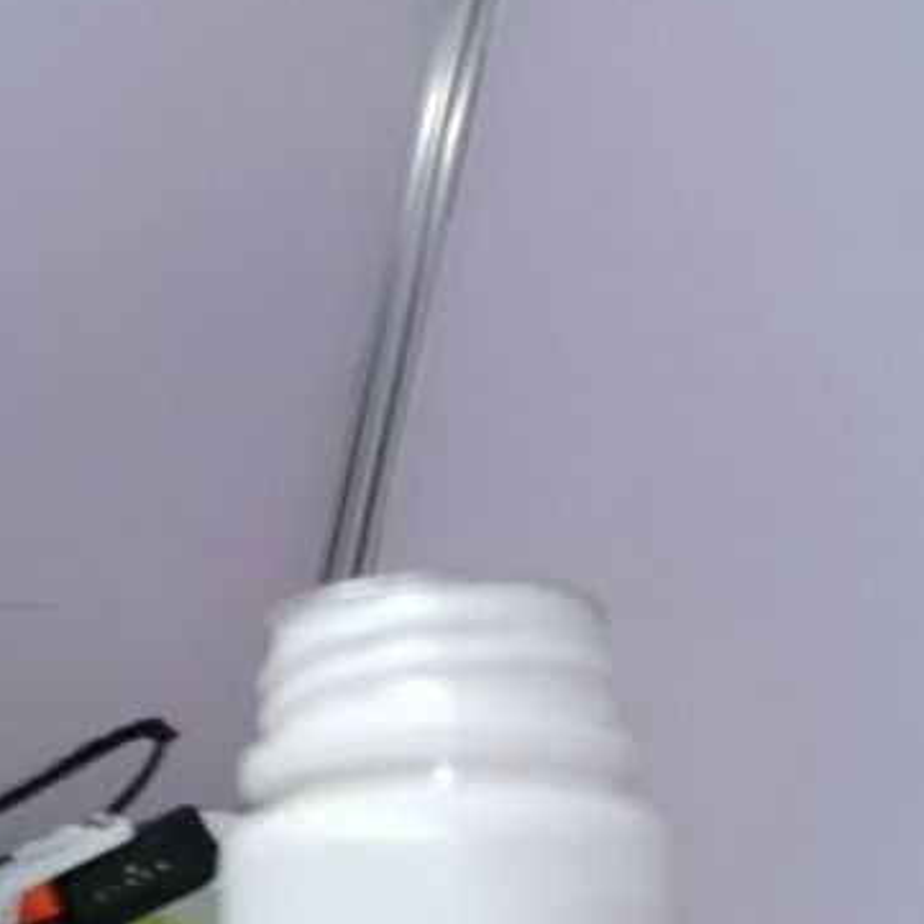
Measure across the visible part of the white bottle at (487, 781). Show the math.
Actual size ≈ 2.7 cm
Edge pixels: (241, 781), (630, 781)
Size in the image = 630 − 241 = 389 px
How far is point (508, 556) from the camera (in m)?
0.90
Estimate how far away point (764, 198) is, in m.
0.78
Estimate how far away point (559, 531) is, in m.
0.86
